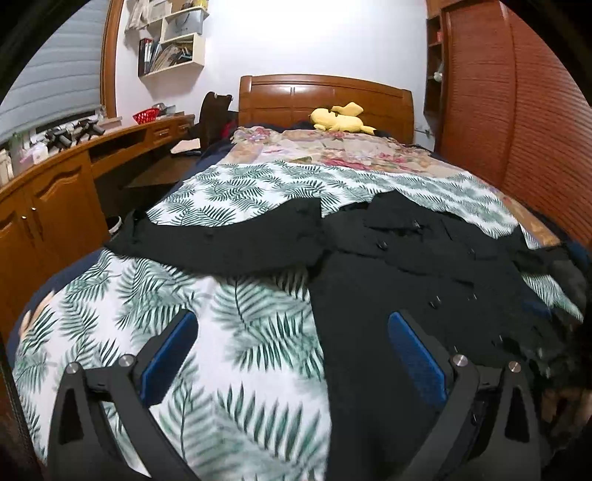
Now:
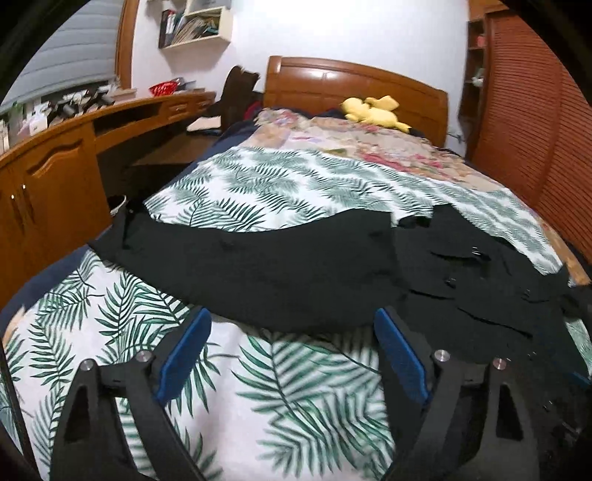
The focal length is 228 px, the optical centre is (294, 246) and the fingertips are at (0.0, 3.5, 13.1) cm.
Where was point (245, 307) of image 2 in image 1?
[219, 266]
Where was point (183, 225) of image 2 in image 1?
[176, 226]
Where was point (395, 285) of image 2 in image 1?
[319, 244]
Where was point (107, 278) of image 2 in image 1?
[122, 265]
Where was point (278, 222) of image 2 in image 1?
[245, 217]
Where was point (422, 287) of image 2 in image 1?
[353, 248]
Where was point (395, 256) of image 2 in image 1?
[321, 226]
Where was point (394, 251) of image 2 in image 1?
[320, 223]
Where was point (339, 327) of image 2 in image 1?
[281, 274]
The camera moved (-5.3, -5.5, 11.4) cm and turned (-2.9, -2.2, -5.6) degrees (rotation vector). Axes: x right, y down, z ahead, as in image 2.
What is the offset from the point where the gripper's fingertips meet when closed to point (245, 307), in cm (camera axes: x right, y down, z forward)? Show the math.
In image 1: (219, 266)
Lens distortion: small
Without the rotation = (219, 266) rotated by (2.9, 2.2, 5.6) degrees = (228, 247)
Parallax in y = 247 − 307 = -60 px
Pixels from centre = 247 − 246 = 1 px
Depth = (focal length × move down − pixels from centre × move ahead) ÷ parallax = (228 × (-5.5) − 1 × 11.4) ÷ (-60) = (-1254 − 11.4) ÷ (-60) = -1265.4 ÷ (-60) = 21.1 cm
Right of the camera ≈ -4.8 cm
Down from the camera ≈ 5.9 cm
Offset = (right, down, depth) − fingertips = (-4.8, 5.9, 21.1) − (0.0, 3.5, 13.1) = (-4.8, 2.4, 8.0) cm
Is that point where the fingertips would close? no
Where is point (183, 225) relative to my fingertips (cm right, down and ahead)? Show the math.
In image 1: (176, 226)
Lens distortion: too large to triangulate
Depth ≈ 31.1 cm
Right of the camera ≈ -16.6 cm
Down from the camera ≈ -3.1 cm
Offset = (right, down, depth) − fingertips = (-16.6, -3.1, 31.1) − (0.0, 3.5, 13.1) = (-16.6, -6.6, 18.0) cm
Is that point where the fingertips would close? no
